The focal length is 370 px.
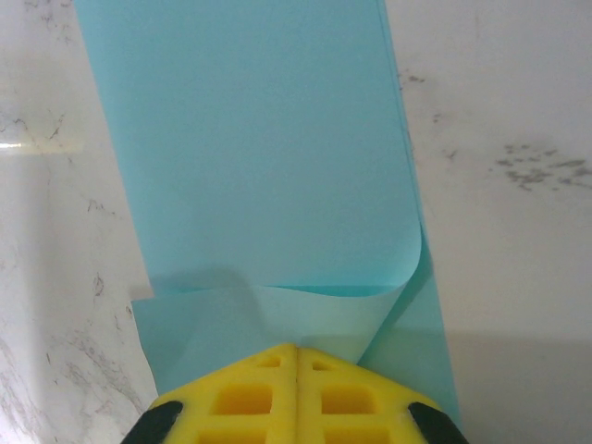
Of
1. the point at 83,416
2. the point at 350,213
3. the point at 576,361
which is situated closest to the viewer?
the point at 576,361

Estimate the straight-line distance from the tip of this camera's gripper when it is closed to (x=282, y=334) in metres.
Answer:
0.009

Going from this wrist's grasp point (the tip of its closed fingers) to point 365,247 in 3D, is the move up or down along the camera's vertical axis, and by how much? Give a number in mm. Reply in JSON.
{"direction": "up", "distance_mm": 31}

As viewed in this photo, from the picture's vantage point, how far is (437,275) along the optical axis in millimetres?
68

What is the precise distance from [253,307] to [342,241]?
3.6 cm

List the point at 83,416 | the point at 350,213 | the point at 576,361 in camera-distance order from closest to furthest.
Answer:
the point at 576,361
the point at 350,213
the point at 83,416

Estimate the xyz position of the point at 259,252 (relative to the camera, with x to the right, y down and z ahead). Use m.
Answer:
(-0.009, 0.007, 0.095)

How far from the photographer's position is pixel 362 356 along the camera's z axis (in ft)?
0.269

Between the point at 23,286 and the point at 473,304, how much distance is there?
0.902 ft

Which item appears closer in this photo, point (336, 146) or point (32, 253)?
point (336, 146)

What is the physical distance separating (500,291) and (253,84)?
0.222 ft

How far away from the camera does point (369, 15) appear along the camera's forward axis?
0.217ft

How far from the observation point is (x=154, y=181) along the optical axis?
120mm

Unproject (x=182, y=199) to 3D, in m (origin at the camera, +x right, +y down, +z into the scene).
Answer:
(-0.035, -0.008, 0.112)

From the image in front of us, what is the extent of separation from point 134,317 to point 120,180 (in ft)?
0.177

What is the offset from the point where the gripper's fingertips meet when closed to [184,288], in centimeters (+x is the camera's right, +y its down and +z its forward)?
(-3.8, -1.5, 2.8)

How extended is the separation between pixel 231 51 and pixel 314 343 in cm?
7.4

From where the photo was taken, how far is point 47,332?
0.736 ft

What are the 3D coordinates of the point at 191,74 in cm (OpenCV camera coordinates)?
(-2.9, -4.1, 9.9)

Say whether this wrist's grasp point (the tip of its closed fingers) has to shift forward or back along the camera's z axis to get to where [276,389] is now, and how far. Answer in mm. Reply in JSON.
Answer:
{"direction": "back", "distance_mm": 25}

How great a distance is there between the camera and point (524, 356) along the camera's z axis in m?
0.061

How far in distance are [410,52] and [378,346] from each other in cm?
5.9

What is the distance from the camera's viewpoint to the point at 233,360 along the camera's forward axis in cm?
11.1

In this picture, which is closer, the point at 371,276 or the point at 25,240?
the point at 371,276

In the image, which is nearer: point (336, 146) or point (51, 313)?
point (336, 146)

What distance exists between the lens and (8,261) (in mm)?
248

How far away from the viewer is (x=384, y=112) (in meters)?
0.068
